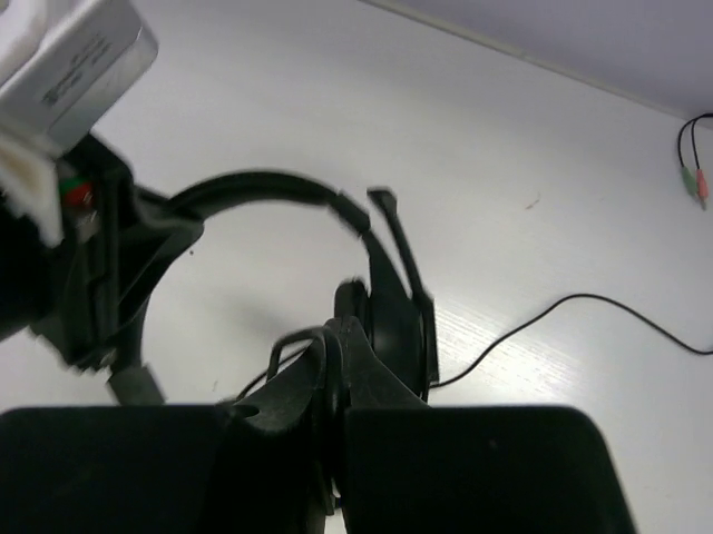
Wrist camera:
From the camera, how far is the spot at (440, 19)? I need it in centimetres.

Roughly 56.6 centimetres.

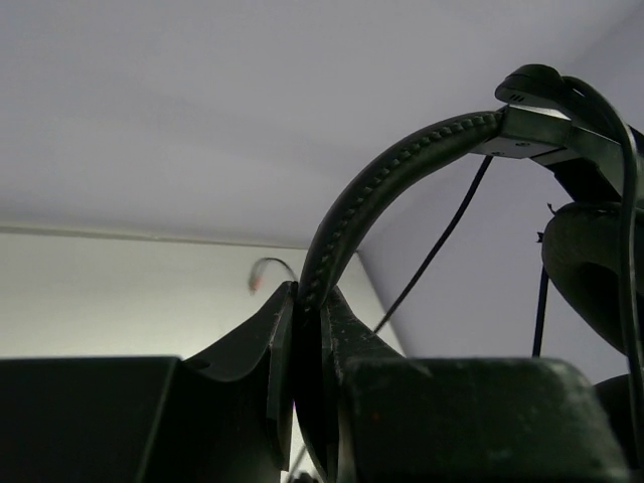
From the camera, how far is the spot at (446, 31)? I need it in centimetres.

Roughly 56.6 centimetres.

